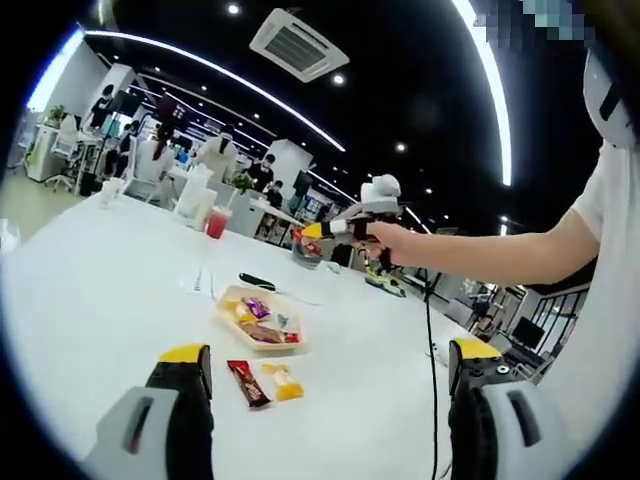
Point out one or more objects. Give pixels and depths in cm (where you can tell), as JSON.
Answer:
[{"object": "dark red packet", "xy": [248, 383], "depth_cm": 24.8}, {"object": "yellow snack", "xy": [284, 383], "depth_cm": 28.3}, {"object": "pale tray", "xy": [230, 297], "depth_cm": 43.6}, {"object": "white table", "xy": [90, 299]}]

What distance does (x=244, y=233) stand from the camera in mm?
2838

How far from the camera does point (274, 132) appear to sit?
5.37 m

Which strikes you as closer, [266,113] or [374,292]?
[374,292]

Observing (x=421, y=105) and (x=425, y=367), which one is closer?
(x=425, y=367)

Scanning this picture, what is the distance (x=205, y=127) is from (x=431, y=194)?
22.497 feet

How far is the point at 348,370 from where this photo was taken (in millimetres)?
413

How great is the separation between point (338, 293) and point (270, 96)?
359.9 centimetres

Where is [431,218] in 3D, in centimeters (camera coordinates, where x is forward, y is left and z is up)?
(551.8, -301.0, 80.7)

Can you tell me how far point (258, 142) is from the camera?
5.71m

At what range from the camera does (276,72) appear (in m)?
2.52

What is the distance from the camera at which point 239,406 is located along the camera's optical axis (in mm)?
210

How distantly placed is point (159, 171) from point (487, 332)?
24.745 feet

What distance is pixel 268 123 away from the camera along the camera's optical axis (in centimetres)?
499.6

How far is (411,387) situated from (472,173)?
3.88 meters

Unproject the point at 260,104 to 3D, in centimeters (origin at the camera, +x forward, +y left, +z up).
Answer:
(411.0, 160.6, 344.9)

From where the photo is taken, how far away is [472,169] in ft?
9.39

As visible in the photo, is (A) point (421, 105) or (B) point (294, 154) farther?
(B) point (294, 154)
